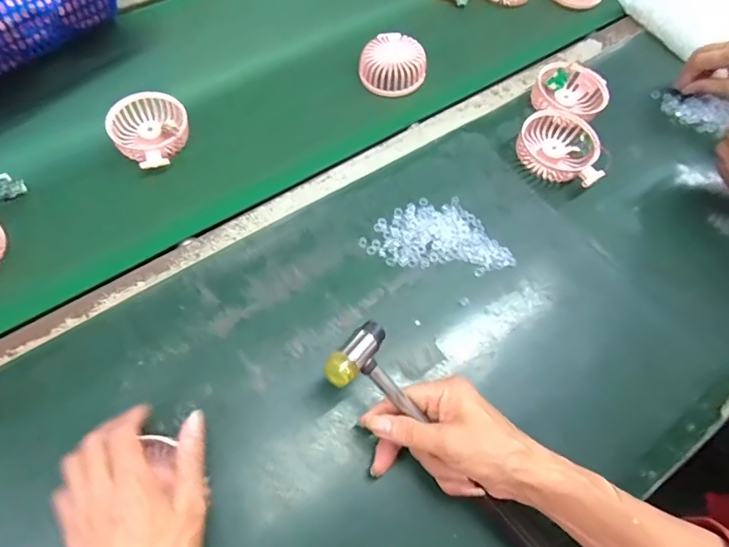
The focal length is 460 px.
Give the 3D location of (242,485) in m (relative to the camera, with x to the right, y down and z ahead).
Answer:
(-0.104, 0.179, 0.381)

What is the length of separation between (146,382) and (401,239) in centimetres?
29.2

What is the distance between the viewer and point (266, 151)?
2.631 ft

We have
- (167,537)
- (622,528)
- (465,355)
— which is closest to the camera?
(167,537)

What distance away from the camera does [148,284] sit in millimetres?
451

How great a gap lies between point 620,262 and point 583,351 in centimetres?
12.0

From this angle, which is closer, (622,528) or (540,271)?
(622,528)

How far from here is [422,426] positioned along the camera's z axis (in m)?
0.354

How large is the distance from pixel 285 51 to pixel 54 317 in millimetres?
564

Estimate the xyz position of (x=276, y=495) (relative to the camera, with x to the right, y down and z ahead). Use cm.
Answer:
(-7.5, 18.7, 38.3)

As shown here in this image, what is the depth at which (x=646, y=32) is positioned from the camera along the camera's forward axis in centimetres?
71.4

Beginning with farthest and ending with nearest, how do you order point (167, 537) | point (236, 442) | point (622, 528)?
point (236, 442) > point (622, 528) > point (167, 537)

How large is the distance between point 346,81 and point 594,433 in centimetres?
63.4

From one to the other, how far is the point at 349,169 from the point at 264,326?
21.8cm

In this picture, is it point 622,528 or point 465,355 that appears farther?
point 465,355

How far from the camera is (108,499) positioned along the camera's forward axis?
0.986ft

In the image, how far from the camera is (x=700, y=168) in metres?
0.615

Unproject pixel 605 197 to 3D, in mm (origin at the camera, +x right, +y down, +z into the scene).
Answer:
(283, -90, 576)

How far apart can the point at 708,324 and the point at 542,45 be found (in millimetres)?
508

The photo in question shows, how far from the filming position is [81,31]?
1.969 feet

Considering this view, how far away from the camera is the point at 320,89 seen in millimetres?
789

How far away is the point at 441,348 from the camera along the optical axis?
0.462m
